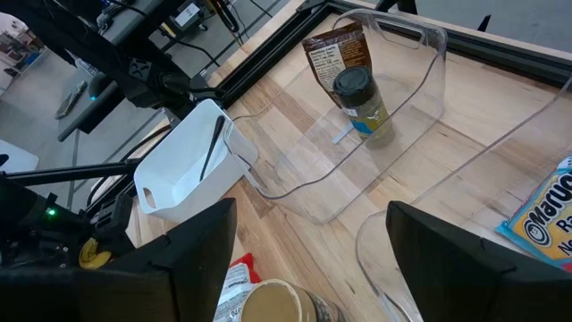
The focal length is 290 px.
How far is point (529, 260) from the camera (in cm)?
6.3
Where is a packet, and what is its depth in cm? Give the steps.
Position in the image: (336, 49)
Endpoints: (315, 76), (370, 57)
Size in pixels = sqrt((370 - 315)^2 + (76 - 57)^2) = 58 px
Physical size ≈ 7.6 cm
Depth = focal length * physical size / size in pixels = 290 * 7.6 / 58 = 38.0 cm
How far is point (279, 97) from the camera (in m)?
0.557
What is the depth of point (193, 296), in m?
0.070
